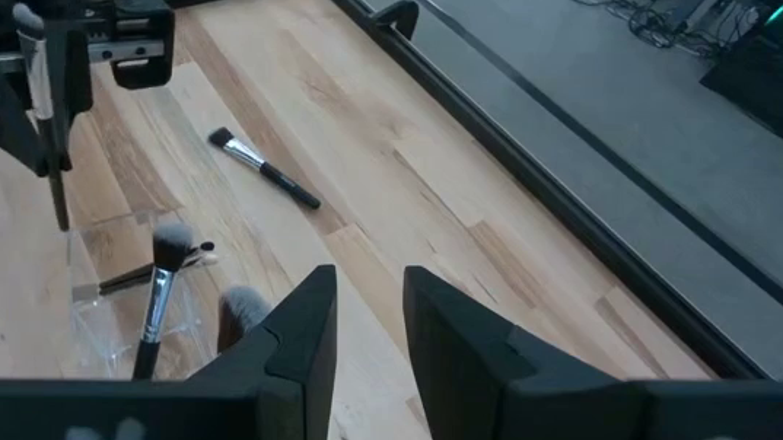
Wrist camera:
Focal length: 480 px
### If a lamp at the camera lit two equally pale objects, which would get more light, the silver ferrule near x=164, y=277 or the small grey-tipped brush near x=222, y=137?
the silver ferrule

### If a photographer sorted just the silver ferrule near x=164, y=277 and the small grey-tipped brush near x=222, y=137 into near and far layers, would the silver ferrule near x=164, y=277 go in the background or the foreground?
the foreground

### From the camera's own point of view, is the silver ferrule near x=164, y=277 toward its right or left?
left

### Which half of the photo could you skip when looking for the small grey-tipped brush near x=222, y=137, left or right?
right

